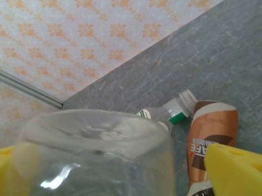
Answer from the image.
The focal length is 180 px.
How far does the hand have to reach forward to get level with the brown-labelled bottle at (212, 134)? Give it in cm.

10.8 cm.

How far ahead along the tool axis is the green-banded label at (171, 112) from the TCP? Give it in cm.

18.7 cm.

What is the lateral distance, with direction, from the gripper tips to the brown-labelled bottle at (212, 134)? Give it in cm.

11.6 cm right.

